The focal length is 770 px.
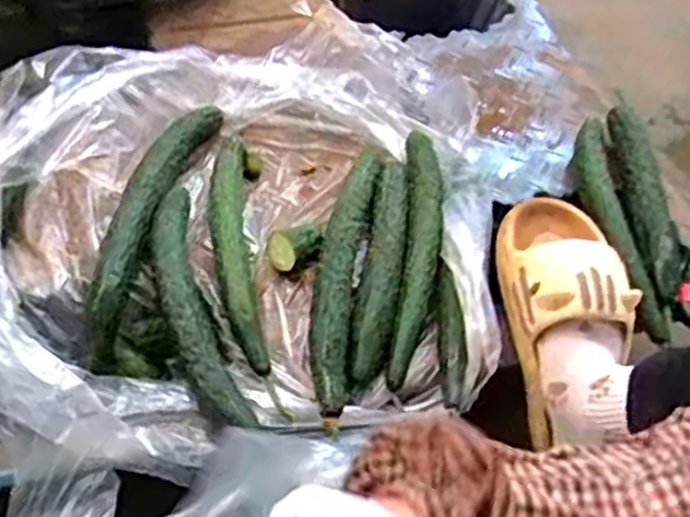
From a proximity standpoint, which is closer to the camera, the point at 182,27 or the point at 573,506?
the point at 573,506

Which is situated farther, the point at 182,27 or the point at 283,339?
the point at 182,27

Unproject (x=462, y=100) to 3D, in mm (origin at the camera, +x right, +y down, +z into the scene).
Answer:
(117, -159, 775)

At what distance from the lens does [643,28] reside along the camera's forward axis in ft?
4.128

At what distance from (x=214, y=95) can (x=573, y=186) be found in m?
0.400

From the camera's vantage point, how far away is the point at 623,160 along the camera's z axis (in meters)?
0.807

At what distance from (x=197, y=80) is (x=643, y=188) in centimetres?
48.7

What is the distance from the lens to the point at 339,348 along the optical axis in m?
0.642

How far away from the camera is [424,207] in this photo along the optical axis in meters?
0.742

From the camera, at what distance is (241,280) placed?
0.671 meters

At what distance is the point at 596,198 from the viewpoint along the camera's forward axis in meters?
0.794

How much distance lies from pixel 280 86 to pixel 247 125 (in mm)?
55

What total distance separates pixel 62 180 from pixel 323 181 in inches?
10.23

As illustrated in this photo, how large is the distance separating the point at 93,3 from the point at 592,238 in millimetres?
612

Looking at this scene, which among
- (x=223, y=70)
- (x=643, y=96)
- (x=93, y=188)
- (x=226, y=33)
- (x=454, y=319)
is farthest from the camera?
(x=643, y=96)

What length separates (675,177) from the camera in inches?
42.56

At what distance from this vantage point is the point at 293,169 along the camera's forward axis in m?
0.804

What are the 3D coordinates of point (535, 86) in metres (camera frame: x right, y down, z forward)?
(0.229, -0.207, 0.935)

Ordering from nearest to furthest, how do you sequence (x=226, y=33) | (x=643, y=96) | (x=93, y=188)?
(x=93, y=188) → (x=226, y=33) → (x=643, y=96)

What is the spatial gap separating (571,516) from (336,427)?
1.136 feet

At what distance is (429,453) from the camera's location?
27.9 cm

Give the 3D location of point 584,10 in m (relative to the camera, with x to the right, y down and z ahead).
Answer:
(0.393, -0.408, 1.277)
